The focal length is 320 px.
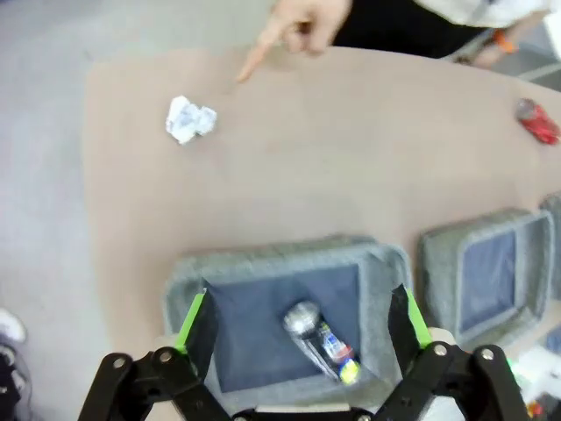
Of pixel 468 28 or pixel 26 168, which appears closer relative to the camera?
pixel 468 28

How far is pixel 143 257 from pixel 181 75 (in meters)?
0.242

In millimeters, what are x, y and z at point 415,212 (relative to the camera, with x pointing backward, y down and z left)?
(-450, -4, -198)

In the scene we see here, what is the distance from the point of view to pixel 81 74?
1096 millimetres

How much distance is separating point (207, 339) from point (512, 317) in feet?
2.039

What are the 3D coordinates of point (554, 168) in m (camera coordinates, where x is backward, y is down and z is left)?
(-0.542, -0.109, -0.636)

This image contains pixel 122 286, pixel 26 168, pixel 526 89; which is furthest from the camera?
pixel 26 168

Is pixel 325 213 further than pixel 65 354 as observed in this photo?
No

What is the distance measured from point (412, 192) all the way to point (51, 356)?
1585 mm

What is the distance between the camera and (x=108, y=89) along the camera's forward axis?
359mm

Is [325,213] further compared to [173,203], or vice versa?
[325,213]

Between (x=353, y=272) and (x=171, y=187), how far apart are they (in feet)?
0.870

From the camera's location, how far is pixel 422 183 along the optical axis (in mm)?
453

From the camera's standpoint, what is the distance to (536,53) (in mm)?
1538

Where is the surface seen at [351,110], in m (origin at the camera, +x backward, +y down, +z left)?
(-0.429, -0.150, -0.096)

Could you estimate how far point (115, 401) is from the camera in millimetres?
75

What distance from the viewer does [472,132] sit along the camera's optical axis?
1.571ft

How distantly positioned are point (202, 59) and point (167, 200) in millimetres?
197

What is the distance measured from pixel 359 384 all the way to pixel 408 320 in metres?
0.374

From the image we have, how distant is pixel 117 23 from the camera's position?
1122mm

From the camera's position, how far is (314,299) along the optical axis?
1.351 ft

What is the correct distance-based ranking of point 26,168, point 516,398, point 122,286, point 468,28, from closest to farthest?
point 516,398 → point 122,286 → point 468,28 → point 26,168

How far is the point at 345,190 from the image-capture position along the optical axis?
0.426 meters
